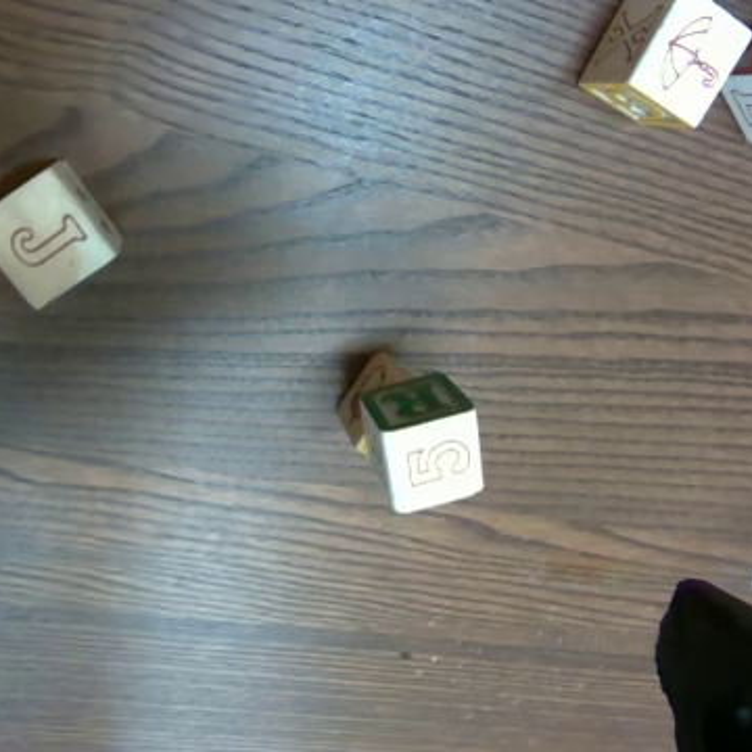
Q: To shift the view from the white-sided cube seen at (51, 239) toward the pale cube seen at (667, 53), should the camera pan right or left?
A: right
Q: To bring the pale cube seen at (667, 53) toward the green-faced cube seen at (423, 429), should the gripper drag it rightward in the image?
A: no
Q: If this photo were mirrored horizontally, would the green-faced cube seen at (423, 429) appear to the right or left of the white-sided cube seen at (51, 239)?
A: left
Q: Sorting the white-sided cube seen at (51, 239) and the pale cube seen at (667, 53) by pixel row counted from the top, largest first, which ends up first in the list: the white-sided cube seen at (51, 239) or the pale cube seen at (667, 53)?
A: the white-sided cube
Q: Trimming the image upward from its lower edge, which of the white-sided cube seen at (51, 239) or the pale cube seen at (667, 53) is the first to be trimmed off?
A: the white-sided cube
